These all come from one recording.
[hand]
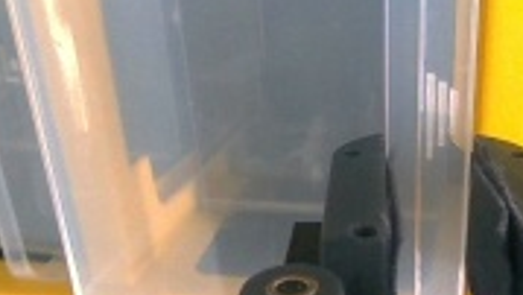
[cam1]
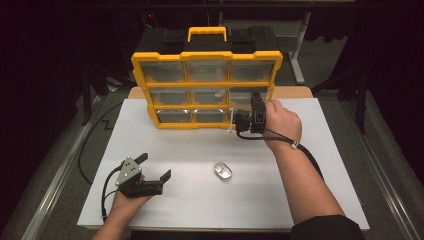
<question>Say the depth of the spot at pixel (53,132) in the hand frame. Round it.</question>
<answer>~5 in</answer>
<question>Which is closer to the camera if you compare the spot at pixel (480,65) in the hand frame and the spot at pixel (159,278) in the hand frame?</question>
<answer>the spot at pixel (480,65) in the hand frame</answer>
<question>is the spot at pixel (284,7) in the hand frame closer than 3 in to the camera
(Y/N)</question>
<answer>N</answer>
